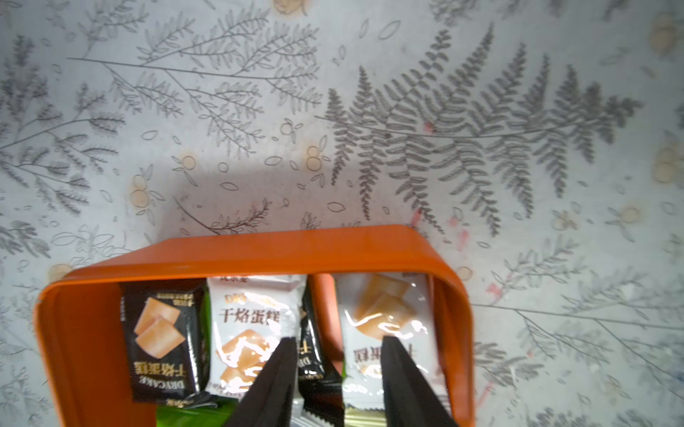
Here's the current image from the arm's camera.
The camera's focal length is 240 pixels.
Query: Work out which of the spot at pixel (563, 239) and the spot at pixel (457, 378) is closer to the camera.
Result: the spot at pixel (457, 378)
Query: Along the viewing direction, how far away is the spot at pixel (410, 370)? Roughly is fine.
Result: approx. 7 cm
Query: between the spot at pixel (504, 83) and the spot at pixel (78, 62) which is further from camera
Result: the spot at pixel (78, 62)
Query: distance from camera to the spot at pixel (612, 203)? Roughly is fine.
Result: approx. 13 cm
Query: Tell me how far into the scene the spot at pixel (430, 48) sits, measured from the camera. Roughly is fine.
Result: approx. 12 cm
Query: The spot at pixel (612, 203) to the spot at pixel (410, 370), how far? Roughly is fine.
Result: approx. 14 cm
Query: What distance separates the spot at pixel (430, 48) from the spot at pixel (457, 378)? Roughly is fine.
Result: approx. 15 cm
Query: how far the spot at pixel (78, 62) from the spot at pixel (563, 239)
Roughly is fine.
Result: approx. 30 cm
